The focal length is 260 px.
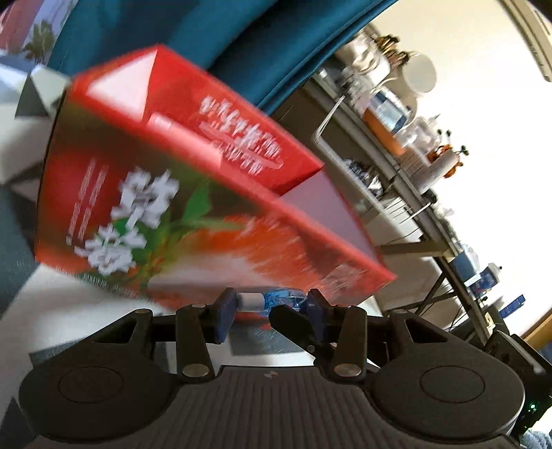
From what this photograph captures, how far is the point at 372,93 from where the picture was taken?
27.29 inches

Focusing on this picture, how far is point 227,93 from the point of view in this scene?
0.938ft

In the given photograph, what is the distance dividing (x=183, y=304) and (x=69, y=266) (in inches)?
3.64

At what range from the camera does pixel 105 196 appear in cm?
10.9

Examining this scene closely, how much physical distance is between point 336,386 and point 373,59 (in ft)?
2.397

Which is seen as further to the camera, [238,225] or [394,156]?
[394,156]

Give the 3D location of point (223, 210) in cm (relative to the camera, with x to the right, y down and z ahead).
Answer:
(-2.5, -1.2, 13.4)

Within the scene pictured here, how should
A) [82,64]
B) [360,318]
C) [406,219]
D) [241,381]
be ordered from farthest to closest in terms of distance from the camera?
[406,219]
[82,64]
[360,318]
[241,381]

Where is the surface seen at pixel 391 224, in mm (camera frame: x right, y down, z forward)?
(613, -45, 1218)

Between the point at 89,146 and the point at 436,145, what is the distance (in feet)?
3.912

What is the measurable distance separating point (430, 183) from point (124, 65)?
27.19 inches

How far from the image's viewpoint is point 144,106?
265mm

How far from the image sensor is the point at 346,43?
45.8cm

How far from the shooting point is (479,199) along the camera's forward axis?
1037 millimetres

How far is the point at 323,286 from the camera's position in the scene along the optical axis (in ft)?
0.698

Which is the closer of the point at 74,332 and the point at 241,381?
the point at 241,381

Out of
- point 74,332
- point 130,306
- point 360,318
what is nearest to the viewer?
point 360,318

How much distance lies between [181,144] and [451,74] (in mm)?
1255

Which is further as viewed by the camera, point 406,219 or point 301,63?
point 406,219

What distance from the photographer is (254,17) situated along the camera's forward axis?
28.1 centimetres

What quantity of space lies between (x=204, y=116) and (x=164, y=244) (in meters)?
0.222

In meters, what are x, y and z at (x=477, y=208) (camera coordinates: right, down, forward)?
(1.127, -0.135, 1.065)

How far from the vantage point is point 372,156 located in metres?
0.591
